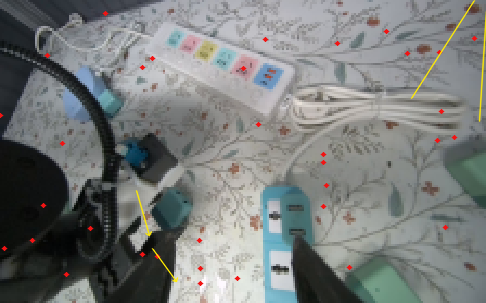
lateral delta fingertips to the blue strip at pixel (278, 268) It comes to 1.9 inches to the right.
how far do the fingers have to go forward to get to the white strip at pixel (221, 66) Still 9.6 inches.
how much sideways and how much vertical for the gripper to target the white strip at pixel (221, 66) Adjust 0.7 inches to the left and 2.9 inches up.
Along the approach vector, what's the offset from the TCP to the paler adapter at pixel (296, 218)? 2.5 inches along the approach axis.
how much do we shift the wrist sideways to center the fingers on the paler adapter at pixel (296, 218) Just about 2.6 inches to the right.
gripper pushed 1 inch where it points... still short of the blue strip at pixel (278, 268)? Yep.
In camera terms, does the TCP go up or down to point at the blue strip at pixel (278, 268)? It has to go down to point at the blue strip at pixel (278, 268).
